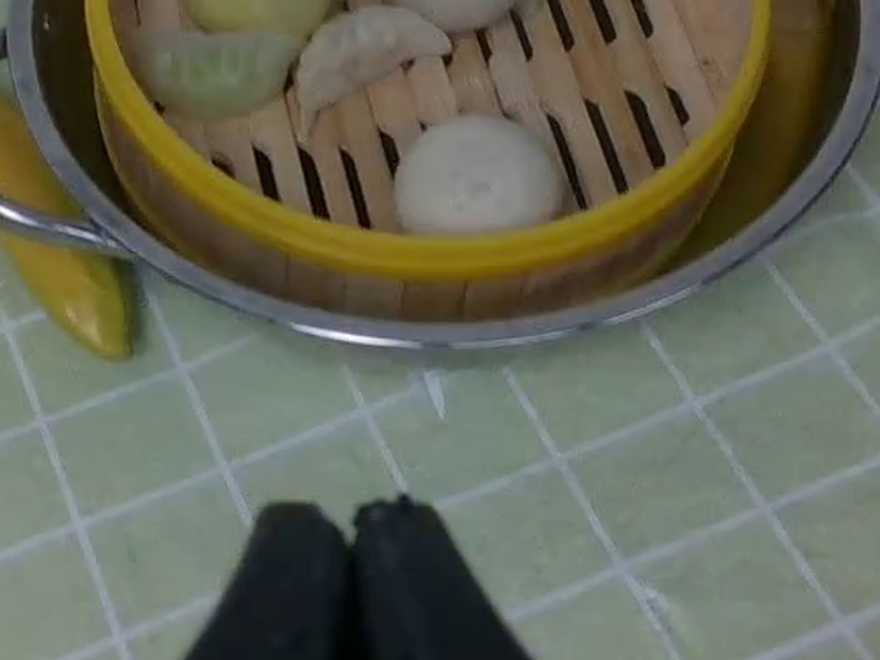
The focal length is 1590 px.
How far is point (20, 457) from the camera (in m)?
0.497
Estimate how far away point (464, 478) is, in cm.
48.7
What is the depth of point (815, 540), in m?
0.471
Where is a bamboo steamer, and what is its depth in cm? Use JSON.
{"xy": [625, 69], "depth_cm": 52.9}
